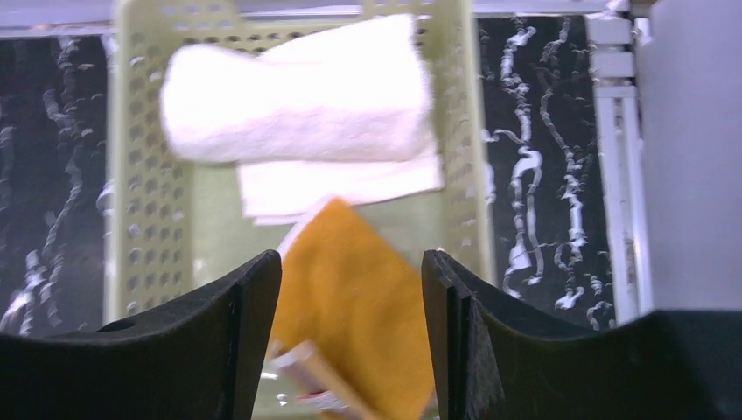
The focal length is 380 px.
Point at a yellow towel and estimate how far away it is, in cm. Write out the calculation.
Location: (348, 308)
Opposite edges: (331, 364), (404, 262)
Size in the image = √((404 − 331)² + (364 − 262)²) = 125 px
Physical size ≈ 7.9 cm
Depth = focal length × physical size / size in the image = 380 × 7.9 / 125 = 24.0 cm
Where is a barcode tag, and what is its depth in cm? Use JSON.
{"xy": [323, 402], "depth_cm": 22.4}
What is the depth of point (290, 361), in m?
0.21
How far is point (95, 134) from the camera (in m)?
0.30
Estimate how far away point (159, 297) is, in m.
0.24
